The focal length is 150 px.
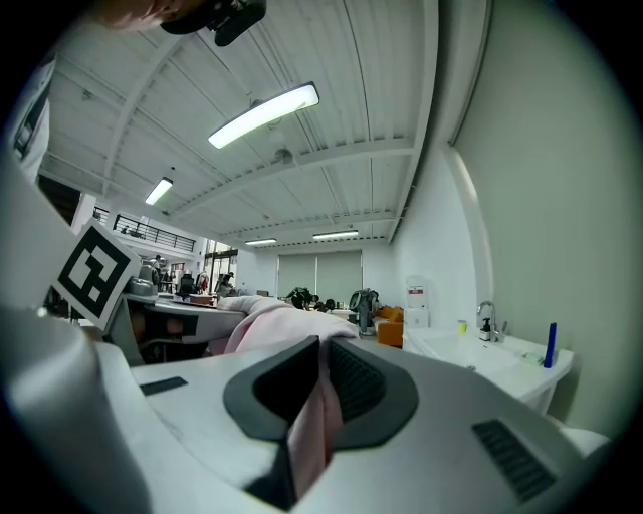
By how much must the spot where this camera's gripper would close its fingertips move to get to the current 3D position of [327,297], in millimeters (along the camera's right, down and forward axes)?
(93, 1153, 5013)

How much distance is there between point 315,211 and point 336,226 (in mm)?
824

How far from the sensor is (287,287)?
5.47 meters

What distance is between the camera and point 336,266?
16.783 feet

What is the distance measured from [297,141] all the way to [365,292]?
11.204 ft

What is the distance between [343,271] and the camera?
5.04m

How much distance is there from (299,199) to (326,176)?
0.84 metres

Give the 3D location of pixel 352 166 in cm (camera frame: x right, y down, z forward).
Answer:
(40.9, -142.9, 200.9)

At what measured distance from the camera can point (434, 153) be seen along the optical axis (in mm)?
1253

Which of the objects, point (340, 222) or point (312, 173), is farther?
point (340, 222)

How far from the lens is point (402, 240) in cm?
338.3

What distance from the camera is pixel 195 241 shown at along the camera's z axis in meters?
5.54

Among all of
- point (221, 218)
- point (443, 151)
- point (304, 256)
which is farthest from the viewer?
point (304, 256)

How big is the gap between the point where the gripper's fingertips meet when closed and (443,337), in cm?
127.9

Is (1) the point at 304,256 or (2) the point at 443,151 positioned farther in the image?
(1) the point at 304,256

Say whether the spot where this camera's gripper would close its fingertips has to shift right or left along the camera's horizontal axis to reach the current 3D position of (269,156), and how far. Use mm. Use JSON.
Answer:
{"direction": "left", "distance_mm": 748}

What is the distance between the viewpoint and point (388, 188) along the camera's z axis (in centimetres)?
245.4

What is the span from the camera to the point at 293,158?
149.4 centimetres

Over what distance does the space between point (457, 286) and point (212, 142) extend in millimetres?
2815

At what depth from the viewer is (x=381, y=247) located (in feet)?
15.40

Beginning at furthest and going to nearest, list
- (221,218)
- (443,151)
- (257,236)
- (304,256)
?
(304,256), (257,236), (221,218), (443,151)

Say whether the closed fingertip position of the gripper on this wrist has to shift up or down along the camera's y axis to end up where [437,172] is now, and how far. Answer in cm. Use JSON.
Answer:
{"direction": "up", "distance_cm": 104.9}

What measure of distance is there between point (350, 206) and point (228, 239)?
410.8 centimetres

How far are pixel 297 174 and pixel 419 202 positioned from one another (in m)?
1.95

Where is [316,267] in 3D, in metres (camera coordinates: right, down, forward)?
(-0.263, 0.178, 5.290)

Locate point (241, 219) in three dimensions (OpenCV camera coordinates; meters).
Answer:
(-2.201, -1.149, 3.665)

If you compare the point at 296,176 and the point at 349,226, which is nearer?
the point at 296,176
